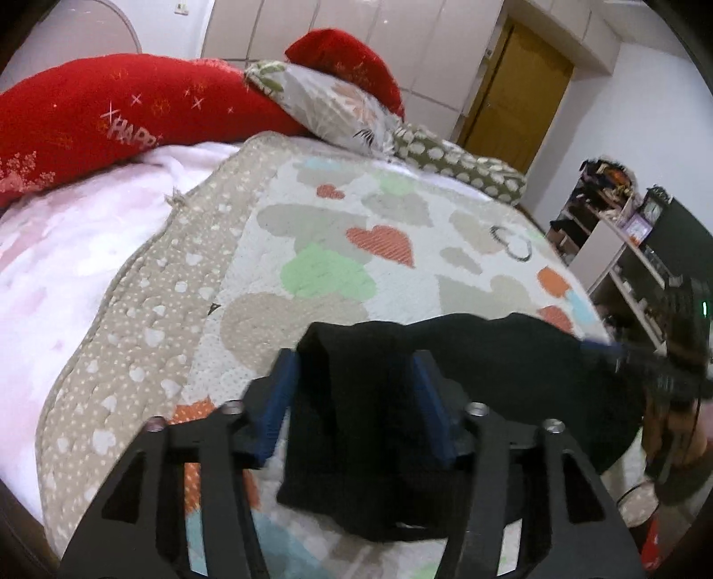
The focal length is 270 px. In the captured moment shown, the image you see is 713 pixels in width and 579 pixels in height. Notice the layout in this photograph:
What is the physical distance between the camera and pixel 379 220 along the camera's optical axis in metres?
0.393

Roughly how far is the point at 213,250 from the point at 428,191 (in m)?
0.458

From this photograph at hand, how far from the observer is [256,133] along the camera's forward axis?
0.510m

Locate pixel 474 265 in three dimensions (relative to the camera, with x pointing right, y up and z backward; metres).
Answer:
(0.180, 0.039, -0.379)

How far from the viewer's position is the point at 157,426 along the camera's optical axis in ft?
0.205

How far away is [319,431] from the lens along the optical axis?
0.483 feet

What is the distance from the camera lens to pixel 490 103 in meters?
2.038

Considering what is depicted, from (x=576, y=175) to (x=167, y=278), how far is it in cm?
305.9

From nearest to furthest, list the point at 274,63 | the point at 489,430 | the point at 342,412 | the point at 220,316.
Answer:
the point at 489,430 → the point at 342,412 → the point at 220,316 → the point at 274,63

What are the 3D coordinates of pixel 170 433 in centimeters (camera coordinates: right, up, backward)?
(-5.8, -4.5, -6.4)

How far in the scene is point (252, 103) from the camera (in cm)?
46.4

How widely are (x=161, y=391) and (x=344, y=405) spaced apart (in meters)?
0.124

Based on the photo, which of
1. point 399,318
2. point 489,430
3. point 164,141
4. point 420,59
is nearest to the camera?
point 489,430

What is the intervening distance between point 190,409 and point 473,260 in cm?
40.0

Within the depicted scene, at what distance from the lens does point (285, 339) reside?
0.695 ft

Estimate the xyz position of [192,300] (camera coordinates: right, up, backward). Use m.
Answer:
(-0.138, -0.008, -0.208)

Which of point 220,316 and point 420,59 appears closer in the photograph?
point 220,316

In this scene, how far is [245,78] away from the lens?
432 mm

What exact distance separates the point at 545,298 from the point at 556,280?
10.4 cm

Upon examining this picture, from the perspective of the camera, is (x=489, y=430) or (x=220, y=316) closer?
(x=489, y=430)

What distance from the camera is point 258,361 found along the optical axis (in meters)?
0.191

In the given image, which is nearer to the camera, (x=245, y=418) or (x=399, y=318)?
(x=245, y=418)

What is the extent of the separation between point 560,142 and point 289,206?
10.519ft
